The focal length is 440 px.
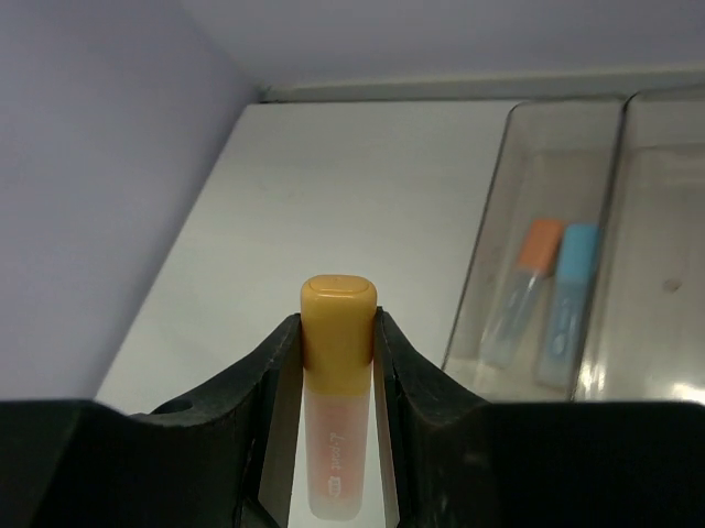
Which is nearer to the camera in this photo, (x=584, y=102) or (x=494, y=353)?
(x=494, y=353)

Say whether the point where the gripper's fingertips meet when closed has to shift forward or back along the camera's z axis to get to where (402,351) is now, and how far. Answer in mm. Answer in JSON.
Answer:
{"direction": "back", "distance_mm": 44}

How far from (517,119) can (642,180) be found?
0.413 feet

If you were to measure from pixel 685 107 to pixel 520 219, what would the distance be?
13.9 centimetres

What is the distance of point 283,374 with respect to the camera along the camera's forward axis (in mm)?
98

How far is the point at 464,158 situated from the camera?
41.5 cm

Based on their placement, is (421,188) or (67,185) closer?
(421,188)

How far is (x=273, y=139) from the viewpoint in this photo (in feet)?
1.938

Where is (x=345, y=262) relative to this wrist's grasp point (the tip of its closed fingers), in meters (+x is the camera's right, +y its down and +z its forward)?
(-0.004, -0.024, 0.292)

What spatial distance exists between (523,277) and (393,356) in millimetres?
253

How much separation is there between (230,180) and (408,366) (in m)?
0.559

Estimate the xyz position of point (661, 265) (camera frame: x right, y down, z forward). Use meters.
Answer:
(0.210, -0.001, 0.294)

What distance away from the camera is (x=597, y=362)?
0.947ft

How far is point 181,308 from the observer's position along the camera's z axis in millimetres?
548

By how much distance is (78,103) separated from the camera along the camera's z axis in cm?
50.2

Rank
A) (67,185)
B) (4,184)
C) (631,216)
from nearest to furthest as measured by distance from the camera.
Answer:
(631,216) < (4,184) < (67,185)

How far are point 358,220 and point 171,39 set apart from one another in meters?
0.366

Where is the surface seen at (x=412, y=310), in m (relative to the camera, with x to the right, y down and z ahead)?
(0.050, 0.038, 0.381)

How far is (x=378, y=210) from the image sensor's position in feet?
1.461

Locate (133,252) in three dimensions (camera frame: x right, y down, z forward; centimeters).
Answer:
(-30.3, -2.0, 59.4)

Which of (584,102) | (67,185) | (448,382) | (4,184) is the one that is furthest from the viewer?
(67,185)

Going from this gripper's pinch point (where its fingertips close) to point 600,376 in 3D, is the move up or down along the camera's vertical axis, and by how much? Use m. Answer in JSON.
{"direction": "down", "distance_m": 0.053}

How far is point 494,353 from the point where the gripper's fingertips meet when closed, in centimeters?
21.1

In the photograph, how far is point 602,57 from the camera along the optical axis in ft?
1.226

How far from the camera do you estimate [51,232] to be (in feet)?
1.683

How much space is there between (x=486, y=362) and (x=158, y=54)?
0.544 metres
